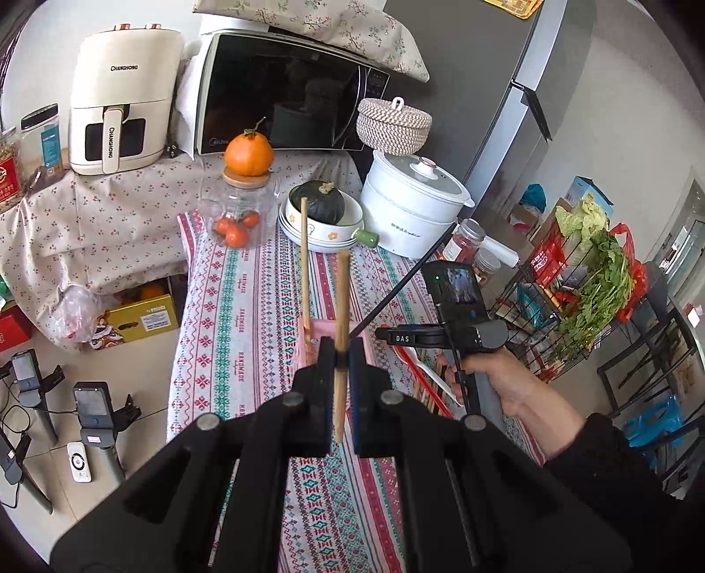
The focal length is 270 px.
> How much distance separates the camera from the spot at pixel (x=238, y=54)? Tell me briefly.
Roughly 322 mm.
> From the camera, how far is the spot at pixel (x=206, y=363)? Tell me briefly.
Close to 297 mm.
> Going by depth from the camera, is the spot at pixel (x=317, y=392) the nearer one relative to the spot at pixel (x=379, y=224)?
Yep.
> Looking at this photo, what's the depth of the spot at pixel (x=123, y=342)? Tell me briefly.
It's 514 mm away.
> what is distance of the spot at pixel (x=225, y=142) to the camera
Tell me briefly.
Its depth is about 447 mm.
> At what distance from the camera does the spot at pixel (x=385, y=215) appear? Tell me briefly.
It's about 531 mm away.
